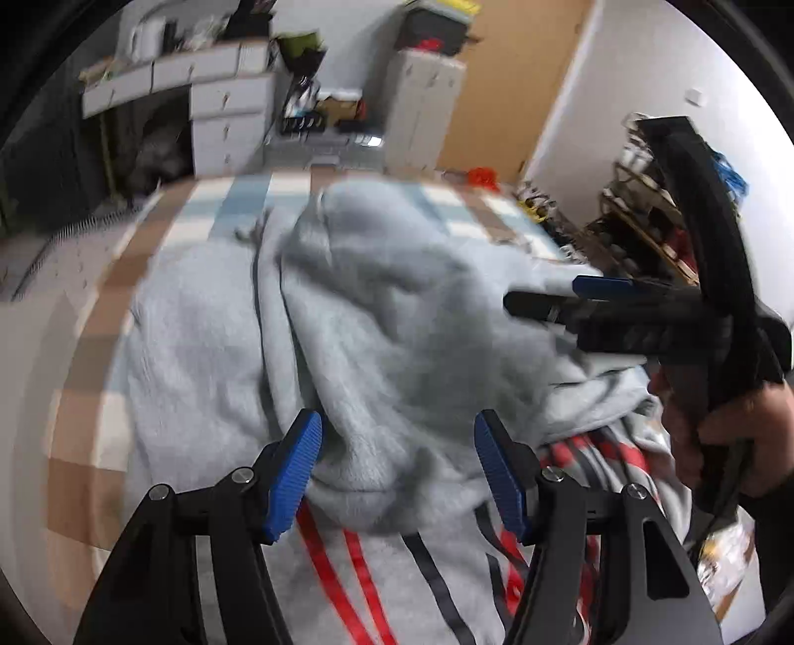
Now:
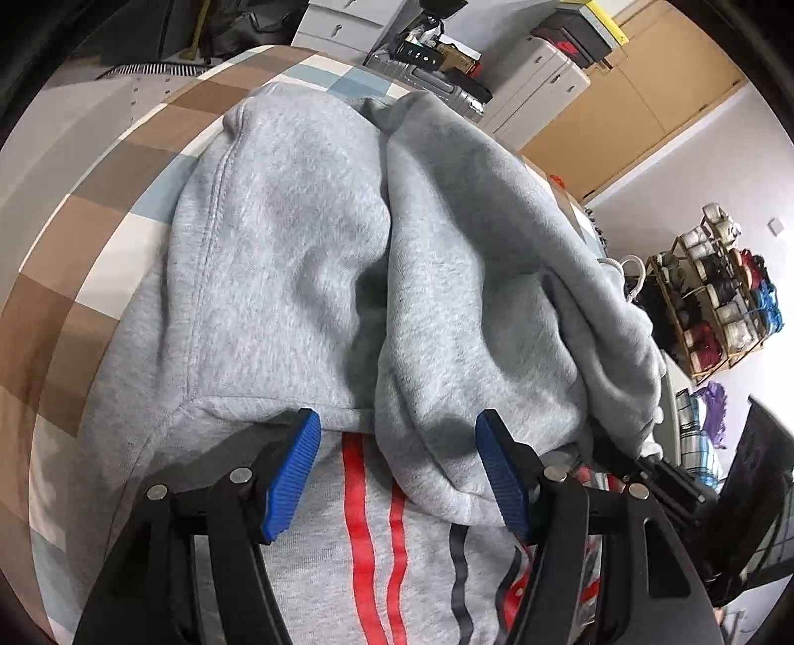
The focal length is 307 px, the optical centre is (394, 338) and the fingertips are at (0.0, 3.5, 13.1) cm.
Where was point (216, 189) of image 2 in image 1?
[144, 369]
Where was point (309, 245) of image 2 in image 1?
[215, 381]
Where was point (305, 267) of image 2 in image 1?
[220, 396]
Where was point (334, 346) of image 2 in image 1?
[257, 440]
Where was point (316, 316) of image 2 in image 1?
[238, 425]
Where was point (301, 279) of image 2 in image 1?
[220, 405]
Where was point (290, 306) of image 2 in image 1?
[221, 425]
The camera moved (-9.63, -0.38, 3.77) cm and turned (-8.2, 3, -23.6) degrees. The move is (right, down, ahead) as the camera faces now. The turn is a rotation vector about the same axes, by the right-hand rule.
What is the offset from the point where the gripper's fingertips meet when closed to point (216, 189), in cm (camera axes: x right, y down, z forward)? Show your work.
Match in image 1: (144, 369)
Lens distortion: too large to triangulate
Depth ≈ 11.1 cm
Right of the camera ≈ -8.2 cm
Down from the camera ≈ -6.9 cm
From the fingertips = (right, down, depth) - fingertips = (-8.2, -6.9, 11.1) - (0.0, 3.5, 13.1) = (-8.2, -10.4, -2.0) cm
Between the fingers? no
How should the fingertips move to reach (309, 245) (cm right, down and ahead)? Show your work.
Match in image 1: (215, 381)
Lens distortion: too large to triangulate
Depth ≈ 13.3 cm
Right of the camera ≈ -3.9 cm
Down from the camera ≈ -4.3 cm
From the fingertips = (right, down, depth) - fingertips = (-3.9, -4.3, 13.3) - (0.0, 3.5, 13.1) = (-3.9, -7.8, 0.2) cm
Between the fingers? no
